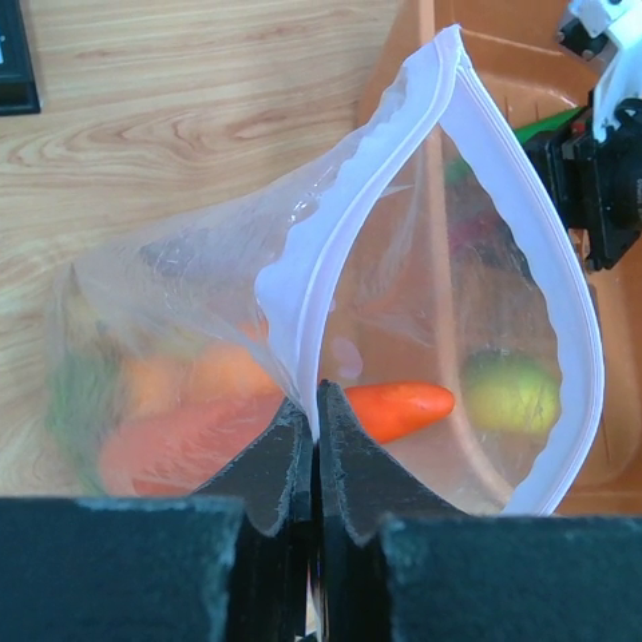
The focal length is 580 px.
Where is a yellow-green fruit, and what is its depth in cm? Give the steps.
Location: (510, 391)
Endpoints: (507, 430), (514, 354)
Apparent span = sqrt((514 - 507)**2 + (430 - 354)**2) = 76 px
Real span ~ 2.5 cm
Depth = focal length * real span / apparent span = 580 * 2.5 / 76 = 19.1 cm
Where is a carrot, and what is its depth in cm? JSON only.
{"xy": [400, 407], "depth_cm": 20.8}
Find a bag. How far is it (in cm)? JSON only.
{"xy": [313, 261], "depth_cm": 11.7}
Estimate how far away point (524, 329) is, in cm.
18.0
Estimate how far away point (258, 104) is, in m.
0.460
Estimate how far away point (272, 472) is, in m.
0.088
